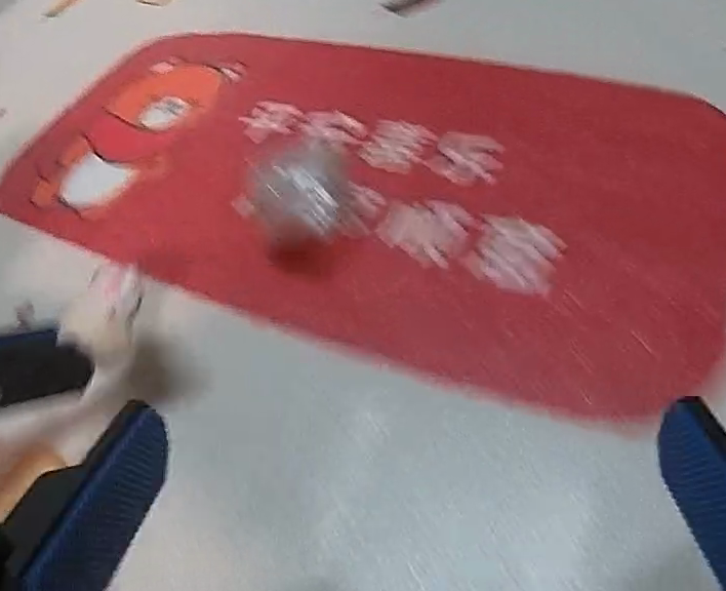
Prompt: What is the depth value of pixel (629, 276)?
(A) 58 cm
(B) 21 cm
(C) 41 cm
(D) 29 cm
Response: (B) 21 cm

Prompt: Depth estimate for pixel (520, 131), please.
(A) 13 cm
(B) 55 cm
(C) 27 cm
(D) 6 cm
Response: (C) 27 cm

Prompt: What is the depth value of pixel (78, 556)?
(A) 3 cm
(B) 8 cm
(C) 2 cm
(D) 5 cm
Response: (B) 8 cm

